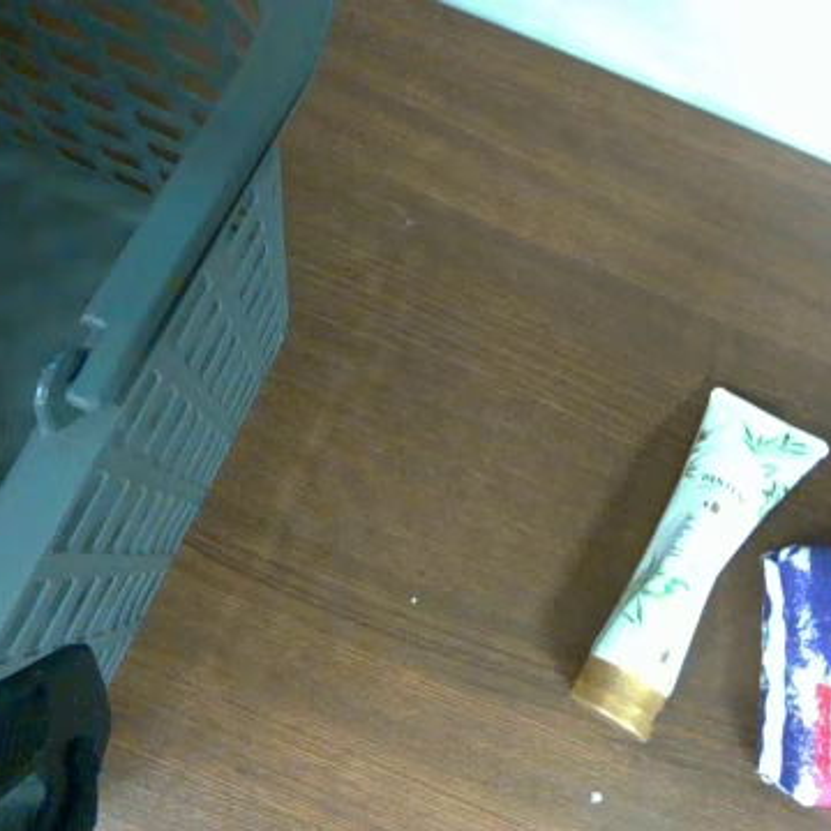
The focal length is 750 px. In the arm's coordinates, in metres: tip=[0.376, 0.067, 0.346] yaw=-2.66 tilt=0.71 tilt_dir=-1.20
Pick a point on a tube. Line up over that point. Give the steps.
Tube: at (753, 453)
Where the gripper would land: (418, 623)
Gap right in the picture ≈ 0.199 m
Gap up in the picture ≈ 0.102 m
Picture right, in the arm's axes = (cos(yaw), sin(yaw)) = (cos(-2.66), sin(-2.66)) = (-0.886, -0.463)
Picture up, in the arm's axes = (-sin(yaw), cos(yaw)) = (0.463, -0.886)
Move = gap right * picture right + gap up * picture up = 0.199 * (-0.886, -0.463) + 0.102 * (0.463, -0.886) = (-0.129, -0.183) m
New position = tip + move = (0.376, 0.067) + (-0.129, -0.183) = (0.247, -0.116) m
Length of the move = sqrt((-0.129)^2 + (-0.183)^2) = 0.224 m
Lined up already (within 0.02 m)? 0.224 >= 0.02, so no
